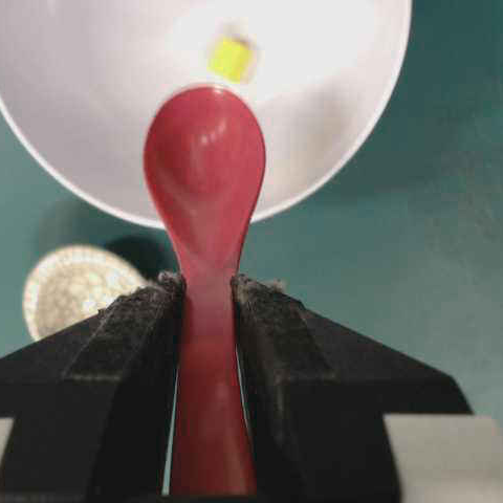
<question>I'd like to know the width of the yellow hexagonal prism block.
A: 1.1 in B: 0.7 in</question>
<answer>B</answer>
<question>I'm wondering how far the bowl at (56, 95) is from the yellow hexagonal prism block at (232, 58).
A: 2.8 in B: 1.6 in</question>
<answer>A</answer>
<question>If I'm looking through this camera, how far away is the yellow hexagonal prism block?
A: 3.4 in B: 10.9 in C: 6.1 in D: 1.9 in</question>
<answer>B</answer>
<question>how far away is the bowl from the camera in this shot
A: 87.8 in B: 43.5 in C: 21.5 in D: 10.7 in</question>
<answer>D</answer>
